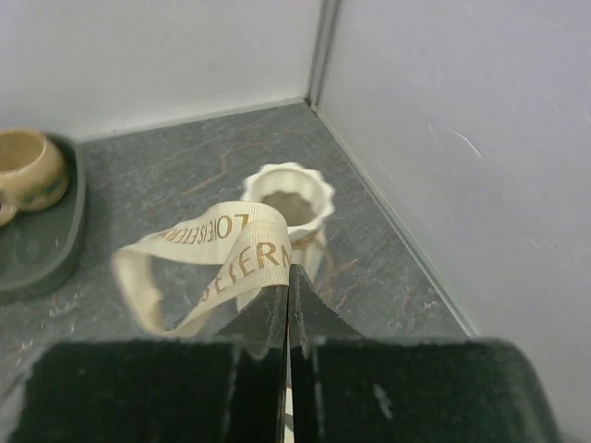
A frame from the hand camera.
**Question:** Please compute the straight-line distance between the spot at pixel x=586, y=268 and the spot at pixel x=93, y=111.
1. 0.365 m 2. 0.720 m
**Answer:** 2

**Question:** Depth to the spot at pixel x=327, y=61, please.
1. 0.698 m 2. 0.388 m
**Answer:** 1

**Question:** How much is the distance from the spot at pixel x=327, y=61 to the spot at pixel x=429, y=264?
1. 0.301 m 2. 0.430 m
**Answer:** 2

**Question:** Estimate depth: the spot at pixel x=163, y=71.
1. 0.413 m 2. 0.282 m 3. 0.603 m
**Answer:** 3

**Question:** Determine the additional camera distance of the spot at pixel x=93, y=111 over the spot at pixel x=240, y=414.
1. 0.345 m 2. 0.563 m
**Answer:** 2

**Question:** Answer this for the image: the spot at pixel x=173, y=99 closer to the camera than the spot at pixel x=429, y=264?
1. No 2. Yes
**Answer:** 1

**Question:** What's the range from the camera to the spot at pixel x=586, y=268?
1. 0.182 m 2. 0.090 m 3. 0.044 m 4. 0.369 m
**Answer:** 4

**Question:** Between the spot at pixel x=240, y=414 and the spot at pixel x=173, y=99, what's the distance?
1. 0.418 m 2. 0.690 m
**Answer:** 2

